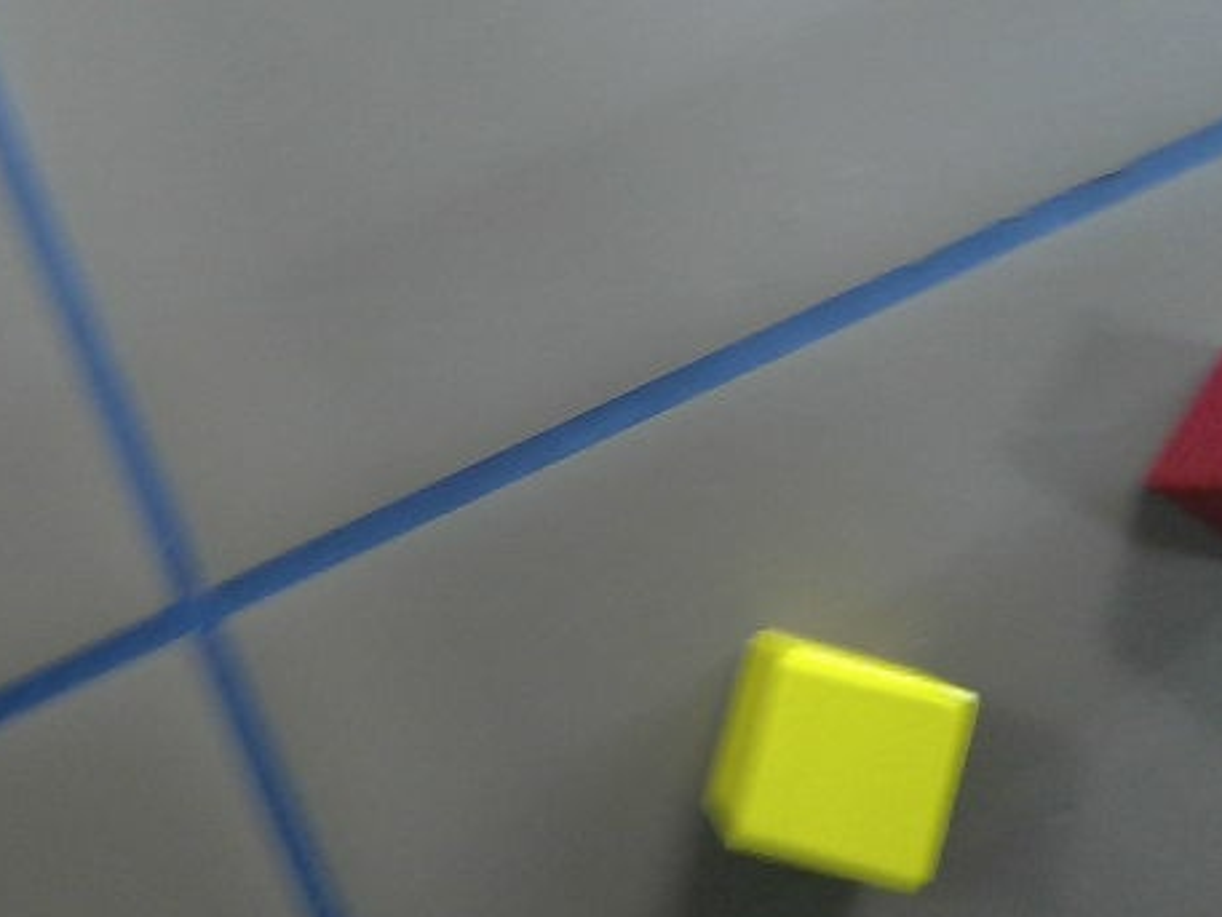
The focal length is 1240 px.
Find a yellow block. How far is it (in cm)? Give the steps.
Location: (843, 744)
Edge pixels: (724, 732), (955, 792)
Size in the image = √((955 - 724)² + (792 - 732)²) = 239 px
Physical size ≈ 6.0 cm
Distance = focal length × physical size / size in the image = 1240 × 6.0 / 239 = 31.1 cm
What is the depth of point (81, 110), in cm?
37.4
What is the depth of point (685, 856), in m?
0.358
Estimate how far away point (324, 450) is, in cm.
36.7
